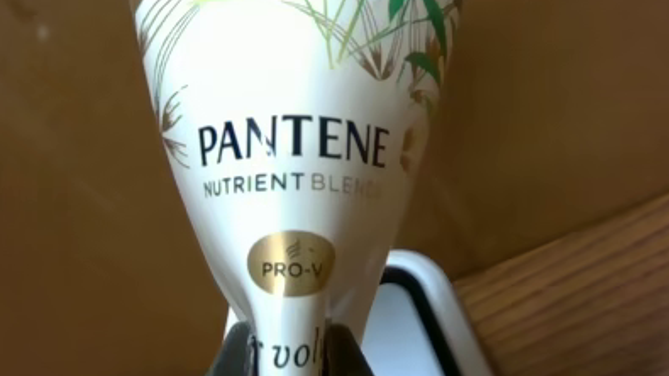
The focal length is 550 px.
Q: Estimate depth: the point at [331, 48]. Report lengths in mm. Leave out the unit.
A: 81
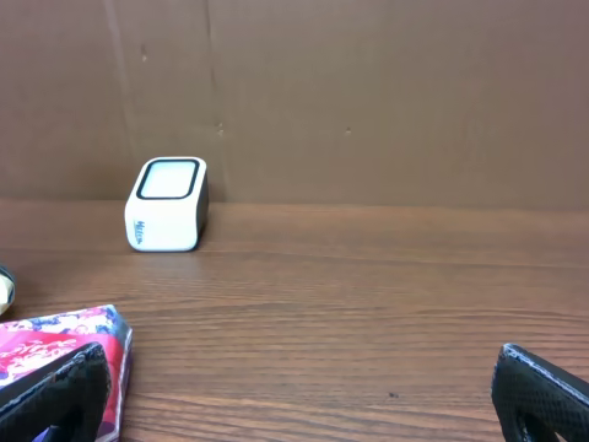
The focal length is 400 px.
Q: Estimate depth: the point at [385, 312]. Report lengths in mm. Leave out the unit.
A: 391
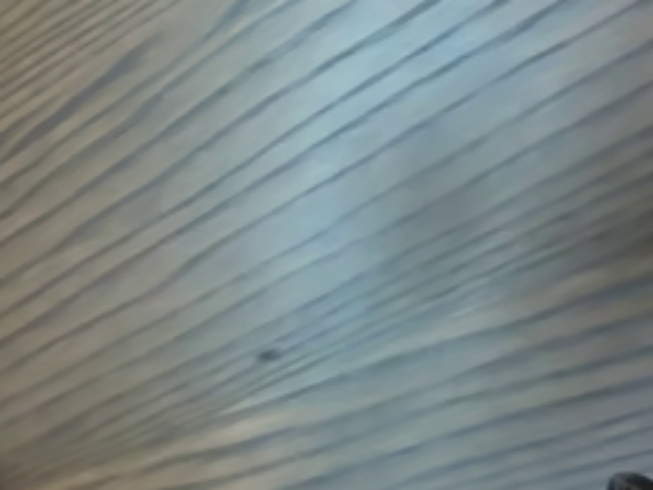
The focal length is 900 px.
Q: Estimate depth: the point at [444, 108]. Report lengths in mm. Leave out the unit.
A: 266
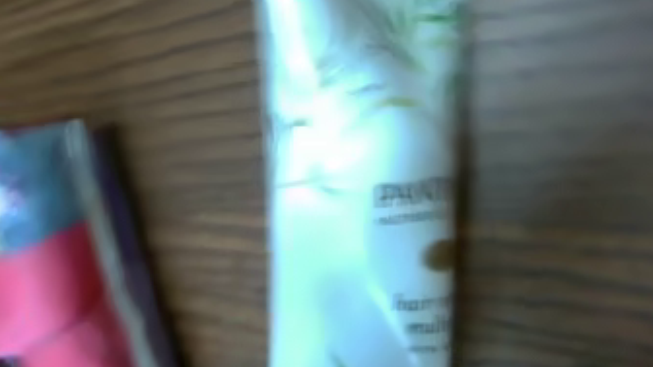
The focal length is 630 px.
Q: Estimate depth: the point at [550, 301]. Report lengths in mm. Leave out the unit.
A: 195
